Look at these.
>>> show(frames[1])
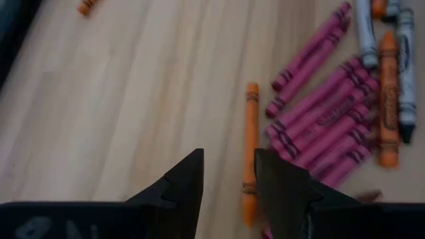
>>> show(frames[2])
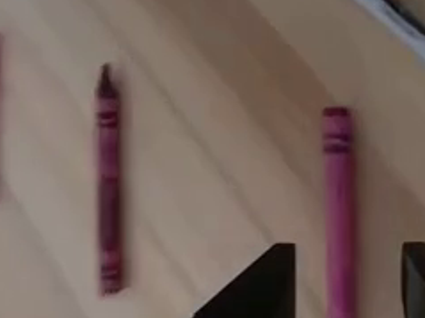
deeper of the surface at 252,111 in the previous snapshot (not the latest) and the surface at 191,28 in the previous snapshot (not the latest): the surface at 191,28 in the previous snapshot (not the latest)
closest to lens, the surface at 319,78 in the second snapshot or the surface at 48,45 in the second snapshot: the surface at 319,78 in the second snapshot
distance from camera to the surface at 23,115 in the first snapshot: 19.1 cm
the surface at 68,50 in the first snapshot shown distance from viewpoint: 20.3 cm
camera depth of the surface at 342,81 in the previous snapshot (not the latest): 14.0 cm
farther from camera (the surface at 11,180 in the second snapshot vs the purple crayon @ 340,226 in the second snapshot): the surface at 11,180 in the second snapshot
